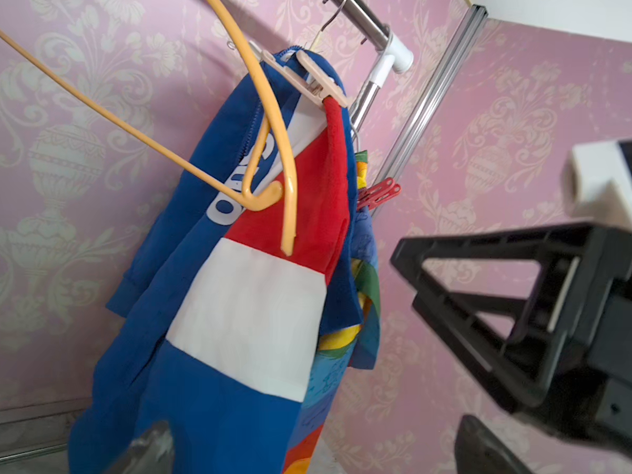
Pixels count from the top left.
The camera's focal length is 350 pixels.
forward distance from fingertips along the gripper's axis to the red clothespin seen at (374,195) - 0.29 m
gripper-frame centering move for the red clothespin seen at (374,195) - Right by 0.06 m and down by 0.05 m
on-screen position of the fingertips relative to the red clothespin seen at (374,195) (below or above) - Below
